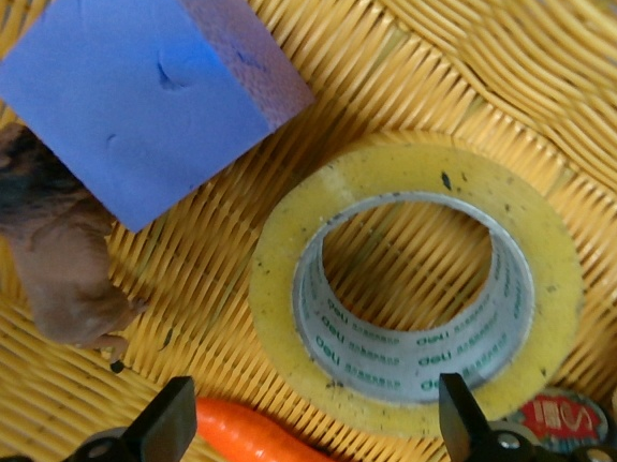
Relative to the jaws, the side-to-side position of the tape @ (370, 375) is 0.021 m to the right.
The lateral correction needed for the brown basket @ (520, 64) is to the right.
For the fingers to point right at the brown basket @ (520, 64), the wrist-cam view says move up.
